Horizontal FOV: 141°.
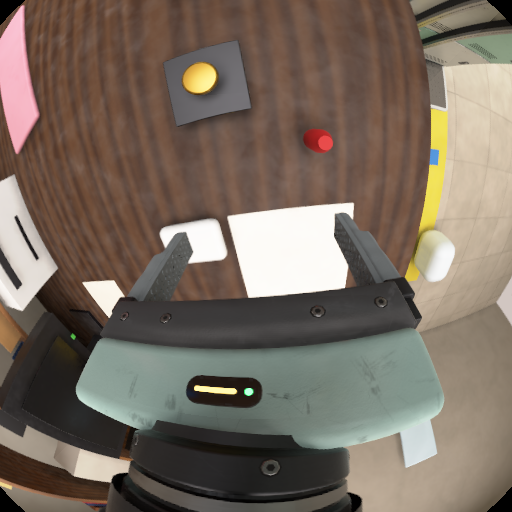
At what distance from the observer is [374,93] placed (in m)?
0.230

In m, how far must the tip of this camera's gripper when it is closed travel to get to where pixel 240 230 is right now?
0.250

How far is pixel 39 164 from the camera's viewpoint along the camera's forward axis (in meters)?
0.295

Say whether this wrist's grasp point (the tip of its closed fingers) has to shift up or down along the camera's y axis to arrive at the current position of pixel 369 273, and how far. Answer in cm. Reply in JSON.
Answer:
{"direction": "down", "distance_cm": 2.5}

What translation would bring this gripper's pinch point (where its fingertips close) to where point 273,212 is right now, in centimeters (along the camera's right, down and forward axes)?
(2.9, -6.2, 22.0)

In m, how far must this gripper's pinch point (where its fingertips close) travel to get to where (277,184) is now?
0.223

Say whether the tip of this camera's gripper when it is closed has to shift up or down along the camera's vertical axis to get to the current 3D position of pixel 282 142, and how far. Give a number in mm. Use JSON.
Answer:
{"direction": "up", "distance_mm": 167}

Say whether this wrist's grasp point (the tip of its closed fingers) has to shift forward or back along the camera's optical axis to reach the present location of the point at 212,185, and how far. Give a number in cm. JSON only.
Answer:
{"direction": "forward", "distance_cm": 19.8}

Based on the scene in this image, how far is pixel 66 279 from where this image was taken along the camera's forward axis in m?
0.539

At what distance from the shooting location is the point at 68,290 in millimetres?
577

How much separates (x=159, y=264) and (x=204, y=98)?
26.5 centimetres

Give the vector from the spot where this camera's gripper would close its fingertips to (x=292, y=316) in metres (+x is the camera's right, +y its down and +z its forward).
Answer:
(0.008, 0.035, -0.093)

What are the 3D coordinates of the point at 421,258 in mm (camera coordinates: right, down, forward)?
(1130, 17, 1105)

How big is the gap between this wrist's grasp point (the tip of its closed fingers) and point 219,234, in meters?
0.242

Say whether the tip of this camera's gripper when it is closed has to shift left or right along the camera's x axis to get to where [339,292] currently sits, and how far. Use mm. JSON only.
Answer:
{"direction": "right", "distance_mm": 24}

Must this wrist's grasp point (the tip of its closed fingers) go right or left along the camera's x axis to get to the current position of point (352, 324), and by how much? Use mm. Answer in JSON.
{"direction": "right", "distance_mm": 25}

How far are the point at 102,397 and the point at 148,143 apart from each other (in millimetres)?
388

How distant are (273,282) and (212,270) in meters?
0.142

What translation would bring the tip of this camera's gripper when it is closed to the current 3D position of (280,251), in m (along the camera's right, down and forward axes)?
(0.047, 0.008, 0.269)

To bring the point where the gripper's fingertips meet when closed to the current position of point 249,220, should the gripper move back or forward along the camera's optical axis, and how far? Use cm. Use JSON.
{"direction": "forward", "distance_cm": 23.2}
